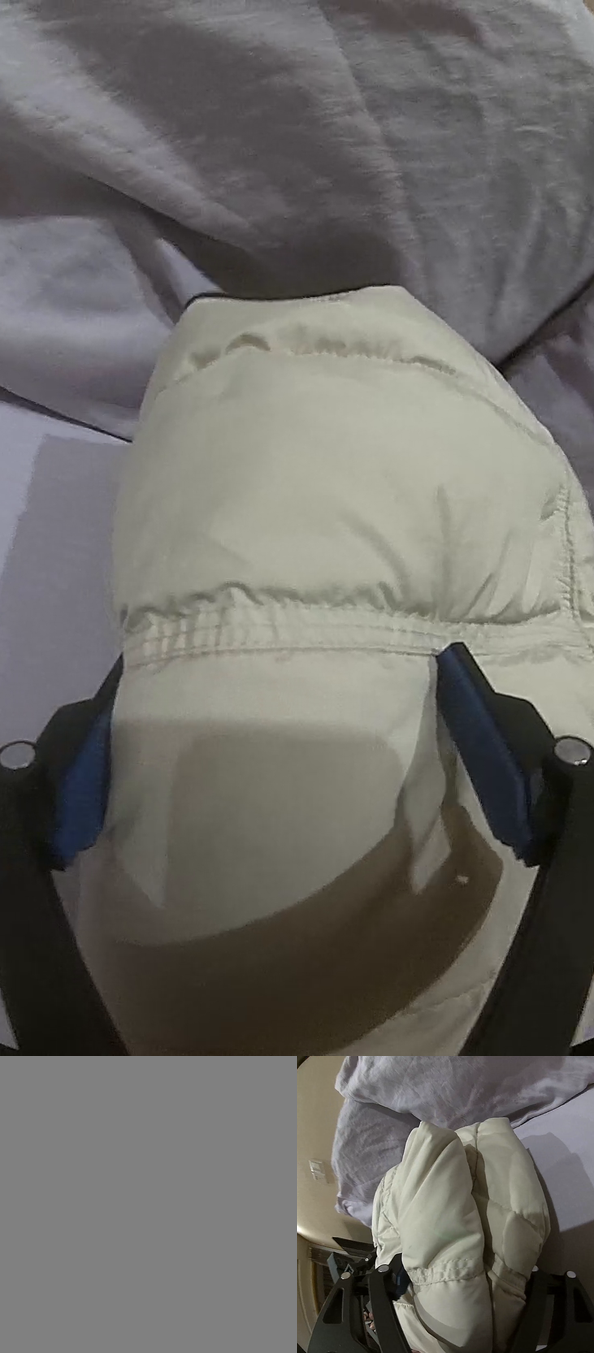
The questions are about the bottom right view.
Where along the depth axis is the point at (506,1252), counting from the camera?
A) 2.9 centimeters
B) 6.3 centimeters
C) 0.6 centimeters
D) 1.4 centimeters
B

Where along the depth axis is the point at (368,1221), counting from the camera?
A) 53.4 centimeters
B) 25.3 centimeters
A

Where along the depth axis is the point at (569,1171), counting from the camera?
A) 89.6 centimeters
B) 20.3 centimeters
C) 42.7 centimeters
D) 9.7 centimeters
D

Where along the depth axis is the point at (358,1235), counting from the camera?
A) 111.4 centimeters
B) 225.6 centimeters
A

